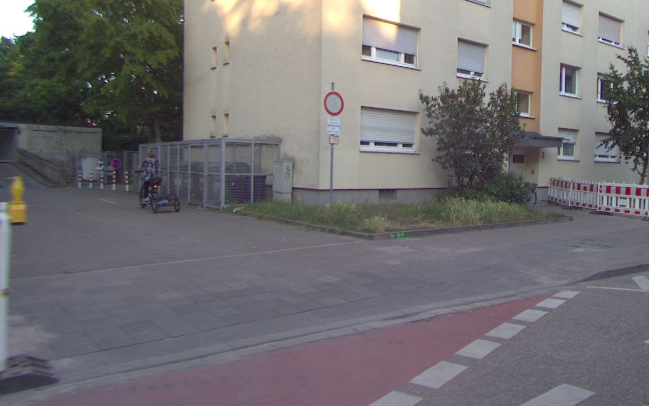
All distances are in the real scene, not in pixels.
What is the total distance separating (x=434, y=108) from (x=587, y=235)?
278 inches

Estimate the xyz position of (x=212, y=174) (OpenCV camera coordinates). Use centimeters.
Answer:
(-353, -89, 1775)

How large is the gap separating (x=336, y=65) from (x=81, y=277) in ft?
34.7

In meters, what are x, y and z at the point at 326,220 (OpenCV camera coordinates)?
(0.08, 0.39, 12.66)

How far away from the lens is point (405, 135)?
1777 centimetres

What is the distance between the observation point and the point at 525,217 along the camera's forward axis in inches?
549

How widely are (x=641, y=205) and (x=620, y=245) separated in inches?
455

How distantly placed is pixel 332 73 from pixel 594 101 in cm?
1451

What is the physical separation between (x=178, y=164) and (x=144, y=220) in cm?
657

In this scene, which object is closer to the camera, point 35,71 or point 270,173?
point 270,173

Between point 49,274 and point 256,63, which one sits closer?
point 49,274

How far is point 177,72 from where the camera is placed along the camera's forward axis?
28636 mm

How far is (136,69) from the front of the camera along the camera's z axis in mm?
22707

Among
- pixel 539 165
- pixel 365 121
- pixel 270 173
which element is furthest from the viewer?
pixel 539 165

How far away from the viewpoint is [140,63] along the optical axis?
23.0 meters

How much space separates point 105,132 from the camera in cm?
4442

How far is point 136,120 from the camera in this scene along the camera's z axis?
87.3 ft

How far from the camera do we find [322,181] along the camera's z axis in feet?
52.4

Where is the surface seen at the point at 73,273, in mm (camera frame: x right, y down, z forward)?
(-3204, 864, 7410)

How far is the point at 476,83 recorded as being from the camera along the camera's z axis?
1697cm

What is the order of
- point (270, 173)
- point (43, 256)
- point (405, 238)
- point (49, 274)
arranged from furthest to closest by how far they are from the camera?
point (270, 173) → point (405, 238) → point (43, 256) → point (49, 274)

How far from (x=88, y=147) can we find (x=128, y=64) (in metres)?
22.2
